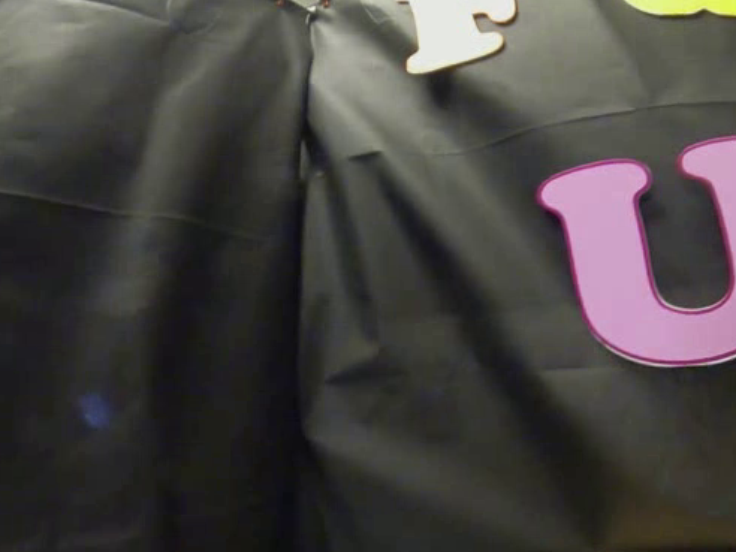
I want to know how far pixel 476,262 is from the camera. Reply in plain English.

From where the picture was taken, pixel 476,262 is about 26.4 in away.

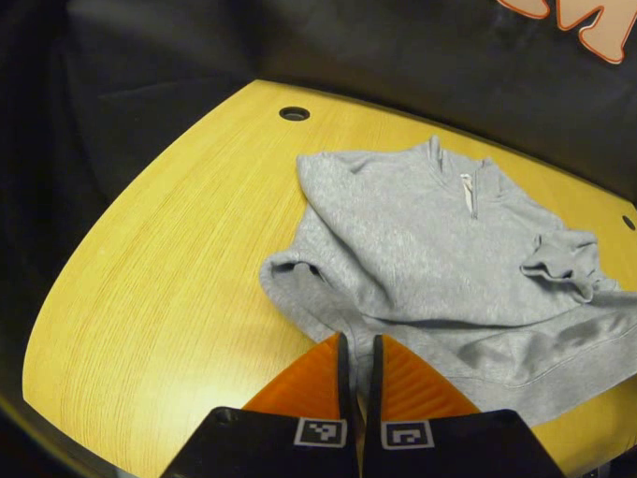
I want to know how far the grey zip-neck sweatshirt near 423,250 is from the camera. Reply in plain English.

From where the picture was taken, the grey zip-neck sweatshirt near 423,250 is about 10.3 in away.

